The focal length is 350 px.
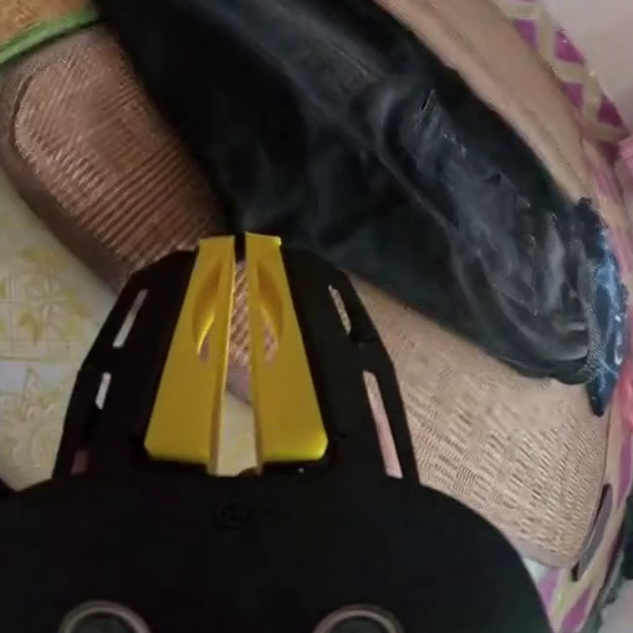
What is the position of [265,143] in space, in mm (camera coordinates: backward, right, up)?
(-257, -37, 136)

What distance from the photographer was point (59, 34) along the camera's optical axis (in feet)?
0.611

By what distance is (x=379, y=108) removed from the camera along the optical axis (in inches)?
14.28

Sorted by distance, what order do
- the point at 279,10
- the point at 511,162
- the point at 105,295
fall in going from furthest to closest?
the point at 511,162
the point at 279,10
the point at 105,295

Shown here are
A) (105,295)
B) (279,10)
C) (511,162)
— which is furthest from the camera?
(511,162)

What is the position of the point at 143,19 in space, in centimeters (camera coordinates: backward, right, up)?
(-21.9, -14.7, 26.3)

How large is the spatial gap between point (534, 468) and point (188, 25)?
2.261ft

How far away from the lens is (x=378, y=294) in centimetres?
33.8

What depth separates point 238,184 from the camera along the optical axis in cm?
24.7

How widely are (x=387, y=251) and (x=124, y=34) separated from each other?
31.1 centimetres

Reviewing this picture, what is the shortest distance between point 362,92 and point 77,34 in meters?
0.307

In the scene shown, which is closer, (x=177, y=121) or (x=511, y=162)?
(x=177, y=121)

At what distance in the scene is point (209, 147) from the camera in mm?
239

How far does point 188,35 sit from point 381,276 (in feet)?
0.915

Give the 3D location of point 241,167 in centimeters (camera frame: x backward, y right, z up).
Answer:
(-24.9, -5.5, 11.2)

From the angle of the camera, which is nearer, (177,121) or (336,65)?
(177,121)

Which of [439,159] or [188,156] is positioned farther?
[439,159]

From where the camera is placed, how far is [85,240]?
0.192 metres

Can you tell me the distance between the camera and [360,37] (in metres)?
0.392

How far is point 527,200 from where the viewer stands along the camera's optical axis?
54.8cm

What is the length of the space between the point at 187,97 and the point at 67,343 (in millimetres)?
208

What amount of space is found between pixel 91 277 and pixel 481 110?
0.610m

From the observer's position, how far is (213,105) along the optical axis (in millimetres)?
241
